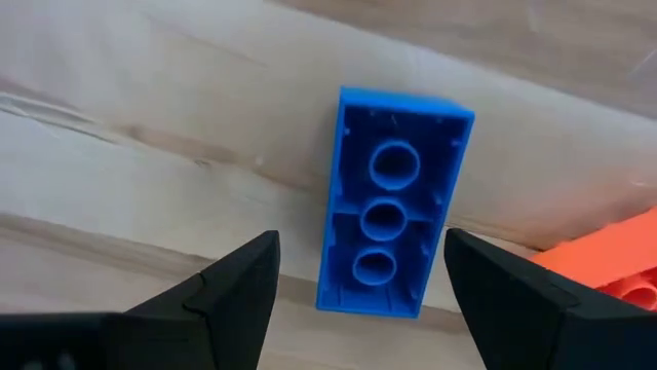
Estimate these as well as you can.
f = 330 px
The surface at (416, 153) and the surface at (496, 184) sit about 4.5 centimetres from each other.
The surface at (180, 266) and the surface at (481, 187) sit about 11.4 centimetres from each other.
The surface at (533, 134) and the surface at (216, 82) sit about 10.0 centimetres from each other.
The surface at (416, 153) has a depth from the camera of 8.6 centimetres.
